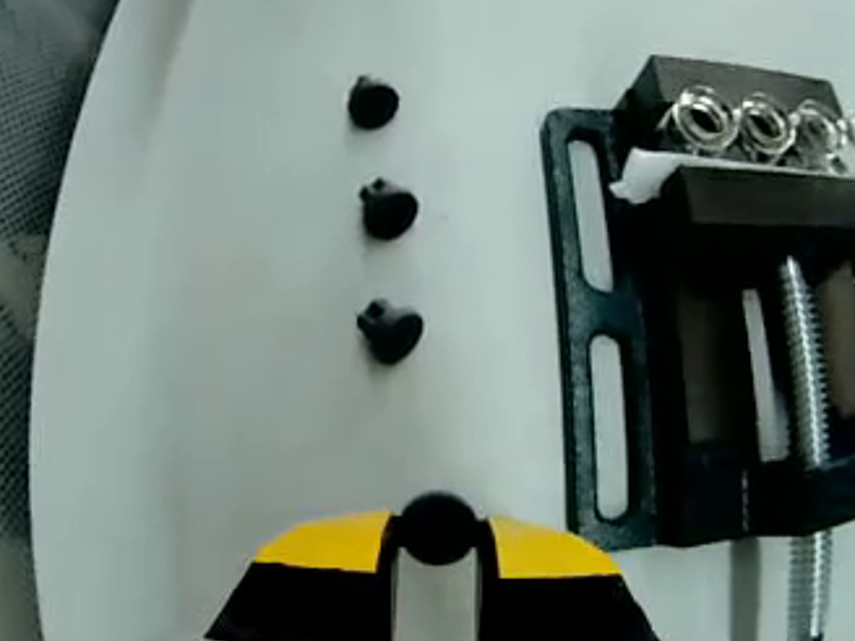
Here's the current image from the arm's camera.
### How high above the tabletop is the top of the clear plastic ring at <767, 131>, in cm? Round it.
Its top is 5 cm up.

